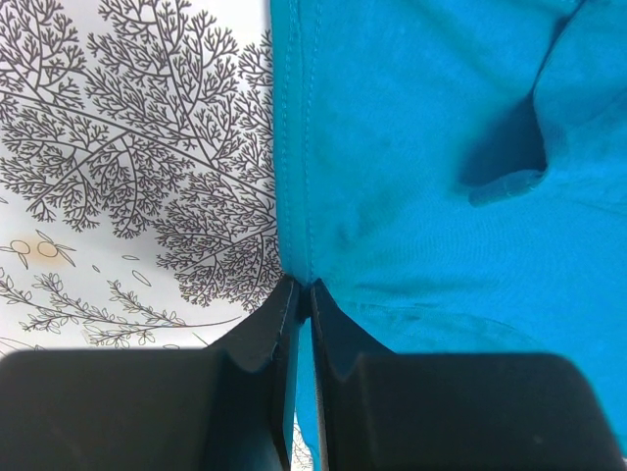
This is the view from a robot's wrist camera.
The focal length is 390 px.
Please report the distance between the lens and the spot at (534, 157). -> 4.9in
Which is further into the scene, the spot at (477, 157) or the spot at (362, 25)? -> The spot at (477, 157)
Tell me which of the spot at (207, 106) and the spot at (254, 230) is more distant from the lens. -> The spot at (254, 230)
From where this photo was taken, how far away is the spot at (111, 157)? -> 4.7in
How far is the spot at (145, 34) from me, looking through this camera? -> 4.0in
